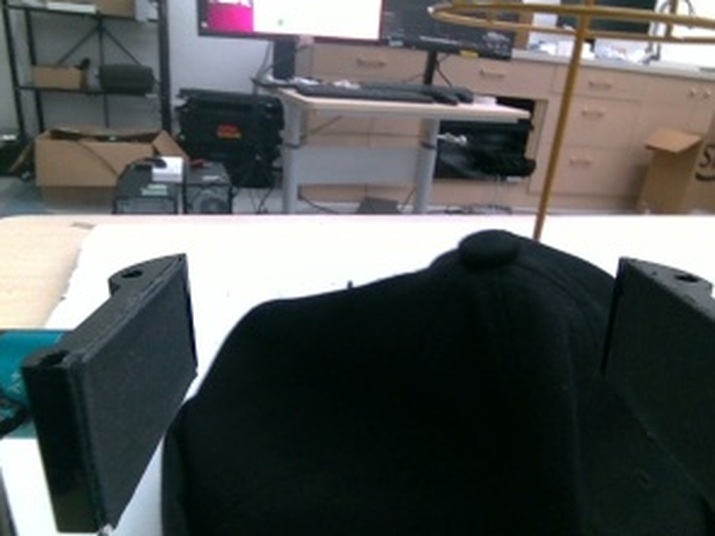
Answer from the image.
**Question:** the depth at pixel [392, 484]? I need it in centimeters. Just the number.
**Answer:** 13.8

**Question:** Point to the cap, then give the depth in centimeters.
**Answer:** [440, 377], 13.6 cm

